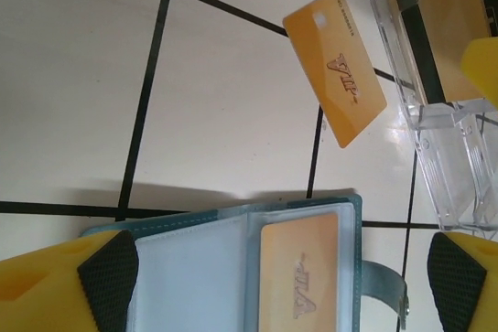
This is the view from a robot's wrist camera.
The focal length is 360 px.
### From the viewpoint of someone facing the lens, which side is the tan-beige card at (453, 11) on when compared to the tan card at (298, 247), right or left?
left

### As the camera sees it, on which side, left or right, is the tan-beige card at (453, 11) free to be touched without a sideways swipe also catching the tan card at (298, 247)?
right

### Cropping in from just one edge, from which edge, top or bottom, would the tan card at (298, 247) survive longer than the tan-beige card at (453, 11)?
top

